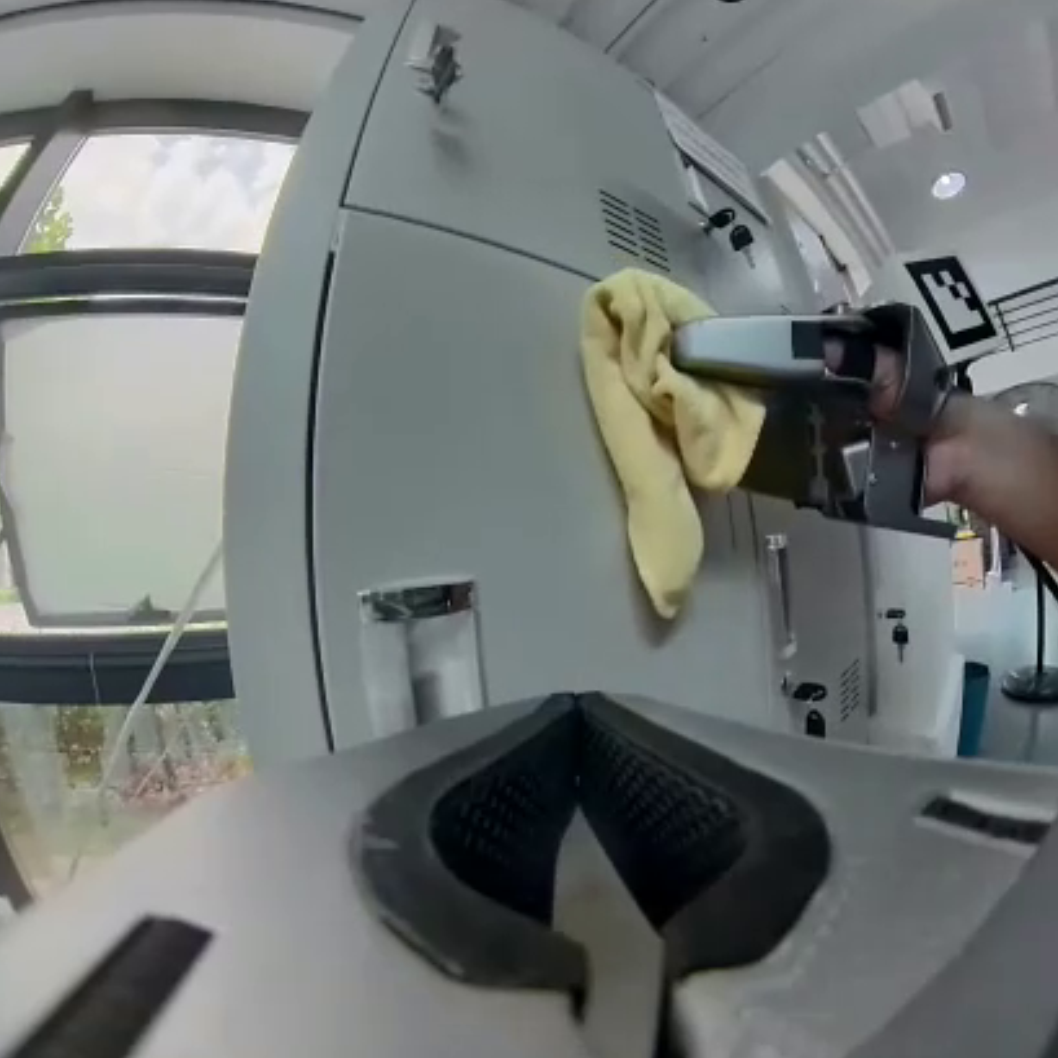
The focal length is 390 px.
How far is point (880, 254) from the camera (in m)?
4.423
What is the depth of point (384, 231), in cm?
16.0
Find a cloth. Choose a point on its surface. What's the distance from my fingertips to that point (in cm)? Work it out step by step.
Where the fingertips would meet: pixel (593, 683), depth ≈ 11.0 cm
Cloth: pixel (671, 425), depth ≈ 20.1 cm
Forward = object depth − fingertip depth = 20.1 − 11.0 = 9.1 cm
Right of the fingertips ≈ 4.7 cm
Down from the fingertips ≈ -9.5 cm
Total distance = √(forward² + right² + down²) = √(9.1² + 4.7² + (-9.5)²) = 14.0 cm
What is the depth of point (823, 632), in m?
0.350
